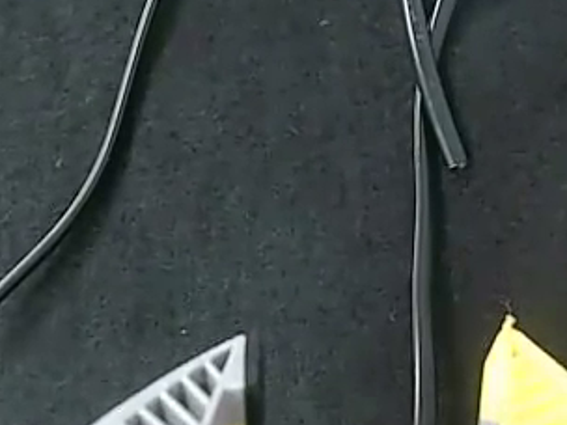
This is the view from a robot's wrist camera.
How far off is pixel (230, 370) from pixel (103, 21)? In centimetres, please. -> approx 12.7 cm
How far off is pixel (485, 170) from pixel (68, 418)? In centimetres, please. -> approx 10.6 cm
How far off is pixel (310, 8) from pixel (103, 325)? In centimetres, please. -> approx 9.1 cm
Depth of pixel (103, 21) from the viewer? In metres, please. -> Approximately 0.216 m.
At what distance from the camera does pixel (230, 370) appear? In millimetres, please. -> Looks like 118 mm.
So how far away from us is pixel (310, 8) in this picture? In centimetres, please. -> About 20.8 cm from the camera.
